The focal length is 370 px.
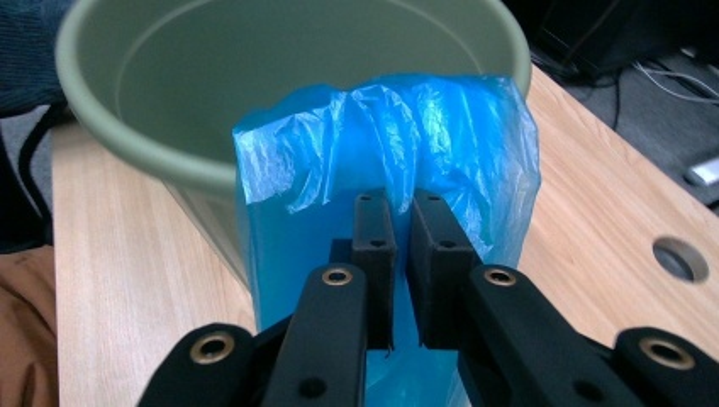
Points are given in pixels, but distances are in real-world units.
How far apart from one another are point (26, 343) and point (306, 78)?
0.294 meters

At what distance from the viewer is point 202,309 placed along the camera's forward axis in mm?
289

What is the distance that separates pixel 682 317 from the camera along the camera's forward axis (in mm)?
315

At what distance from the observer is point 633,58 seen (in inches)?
60.05

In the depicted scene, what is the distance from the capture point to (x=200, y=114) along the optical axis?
0.783ft

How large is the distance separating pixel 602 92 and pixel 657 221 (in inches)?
56.52

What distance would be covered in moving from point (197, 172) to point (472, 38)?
0.626ft

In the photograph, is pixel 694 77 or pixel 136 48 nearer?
pixel 136 48

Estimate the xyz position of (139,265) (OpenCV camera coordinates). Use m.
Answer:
(-0.183, 0.052, 0.307)

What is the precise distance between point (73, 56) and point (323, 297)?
0.156m

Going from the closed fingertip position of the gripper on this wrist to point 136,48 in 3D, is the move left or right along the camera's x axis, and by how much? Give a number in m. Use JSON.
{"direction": "left", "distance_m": 0.124}

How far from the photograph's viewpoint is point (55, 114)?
39.2 centimetres

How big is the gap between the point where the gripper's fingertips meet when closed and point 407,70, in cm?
18.6

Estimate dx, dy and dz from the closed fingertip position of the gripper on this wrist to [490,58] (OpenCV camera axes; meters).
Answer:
(0.068, -0.091, 0.102)

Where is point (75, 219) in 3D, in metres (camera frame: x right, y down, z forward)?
(-0.254, 0.015, 0.327)

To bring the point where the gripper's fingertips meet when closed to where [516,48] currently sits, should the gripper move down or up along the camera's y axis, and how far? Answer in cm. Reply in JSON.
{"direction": "up", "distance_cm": 8.9}

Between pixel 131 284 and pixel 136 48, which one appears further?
pixel 131 284

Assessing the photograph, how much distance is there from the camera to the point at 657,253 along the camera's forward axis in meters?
0.352

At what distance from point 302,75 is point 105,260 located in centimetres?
22.5

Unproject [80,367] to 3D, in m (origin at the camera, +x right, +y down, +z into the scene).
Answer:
(-0.197, 0.116, 0.259)

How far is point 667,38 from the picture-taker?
154.9 centimetres

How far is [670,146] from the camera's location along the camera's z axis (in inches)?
53.56

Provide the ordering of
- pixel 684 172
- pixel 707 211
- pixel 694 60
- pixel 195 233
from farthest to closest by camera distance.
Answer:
pixel 694 60 → pixel 684 172 → pixel 707 211 → pixel 195 233

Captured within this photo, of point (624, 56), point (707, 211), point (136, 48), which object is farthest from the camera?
point (624, 56)

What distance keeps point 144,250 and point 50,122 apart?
0.667 feet

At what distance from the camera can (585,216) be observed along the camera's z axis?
371mm
